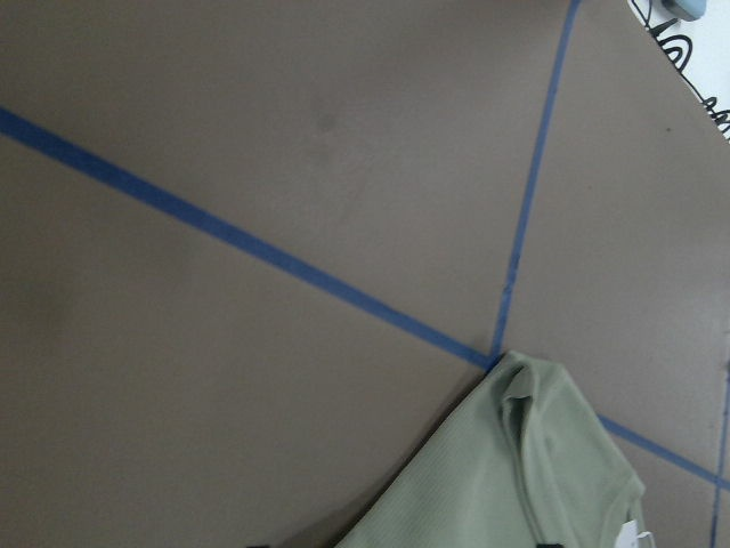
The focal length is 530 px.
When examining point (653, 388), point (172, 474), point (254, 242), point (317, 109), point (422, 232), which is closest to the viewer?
point (172, 474)

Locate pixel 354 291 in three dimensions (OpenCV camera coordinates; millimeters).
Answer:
(-7, 8, 301)

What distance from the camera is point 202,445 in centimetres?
24.5

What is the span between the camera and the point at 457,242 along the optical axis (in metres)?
0.35

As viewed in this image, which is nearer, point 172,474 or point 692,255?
point 172,474

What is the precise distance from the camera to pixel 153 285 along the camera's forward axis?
23.8 centimetres

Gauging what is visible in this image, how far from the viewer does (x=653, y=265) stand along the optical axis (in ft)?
1.69

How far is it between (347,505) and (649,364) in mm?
350

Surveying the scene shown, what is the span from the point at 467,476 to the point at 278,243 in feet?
0.64

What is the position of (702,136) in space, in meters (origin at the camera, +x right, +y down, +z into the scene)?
(0.386, -0.161, 0.606)

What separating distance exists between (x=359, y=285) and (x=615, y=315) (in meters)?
0.28

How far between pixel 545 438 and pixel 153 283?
0.979 feet

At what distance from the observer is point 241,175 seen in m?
0.27

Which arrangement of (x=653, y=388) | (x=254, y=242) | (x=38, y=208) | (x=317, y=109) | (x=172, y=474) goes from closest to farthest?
(x=38, y=208), (x=172, y=474), (x=254, y=242), (x=317, y=109), (x=653, y=388)

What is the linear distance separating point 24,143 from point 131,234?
0.05 m

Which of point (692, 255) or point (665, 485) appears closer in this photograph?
point (665, 485)

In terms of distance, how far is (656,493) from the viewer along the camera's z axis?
1.619 feet

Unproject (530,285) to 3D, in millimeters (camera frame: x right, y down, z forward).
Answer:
(124, 7, 398)

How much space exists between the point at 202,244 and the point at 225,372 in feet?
0.20

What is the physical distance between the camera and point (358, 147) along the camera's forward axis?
31.0 centimetres

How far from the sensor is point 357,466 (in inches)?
11.60

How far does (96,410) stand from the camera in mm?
221
